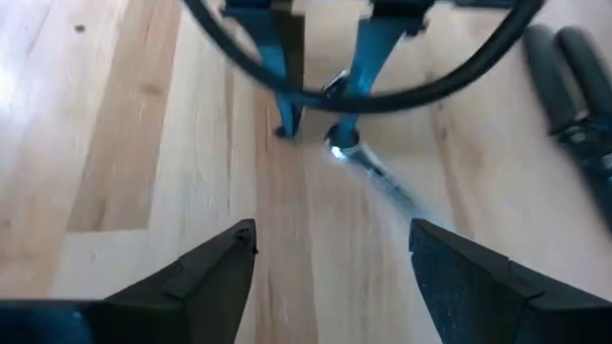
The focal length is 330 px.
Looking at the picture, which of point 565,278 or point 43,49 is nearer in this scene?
point 565,278

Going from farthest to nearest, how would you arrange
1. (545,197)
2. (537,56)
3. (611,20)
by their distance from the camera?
(611,20) → (537,56) → (545,197)

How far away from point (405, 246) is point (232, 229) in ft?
0.352

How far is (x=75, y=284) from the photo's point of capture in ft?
0.529

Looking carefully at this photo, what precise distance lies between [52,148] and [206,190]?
0.338 feet

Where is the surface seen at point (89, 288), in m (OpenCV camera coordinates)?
(-0.108, 0.058, 0.160)

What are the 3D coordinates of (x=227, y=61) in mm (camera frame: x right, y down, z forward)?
(-55, -78, 232)

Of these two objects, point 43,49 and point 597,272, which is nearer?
point 597,272

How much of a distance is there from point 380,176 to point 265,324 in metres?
0.101

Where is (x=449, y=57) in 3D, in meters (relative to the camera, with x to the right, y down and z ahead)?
(0.102, -0.082, 0.232)

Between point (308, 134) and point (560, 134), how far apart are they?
153 millimetres

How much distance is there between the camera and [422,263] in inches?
3.77

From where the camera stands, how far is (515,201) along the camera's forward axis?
181mm

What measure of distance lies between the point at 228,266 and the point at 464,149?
0.170 meters

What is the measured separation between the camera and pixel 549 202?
181 millimetres

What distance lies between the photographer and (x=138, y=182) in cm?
18.8

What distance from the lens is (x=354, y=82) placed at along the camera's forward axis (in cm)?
17.4

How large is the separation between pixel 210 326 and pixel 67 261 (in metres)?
0.143

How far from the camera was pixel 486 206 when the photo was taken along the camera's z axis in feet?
0.591

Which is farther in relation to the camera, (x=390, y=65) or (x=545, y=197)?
(x=390, y=65)

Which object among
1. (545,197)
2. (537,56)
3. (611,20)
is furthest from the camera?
(611,20)

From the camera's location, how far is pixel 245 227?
97 millimetres

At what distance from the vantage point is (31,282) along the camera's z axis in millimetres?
162
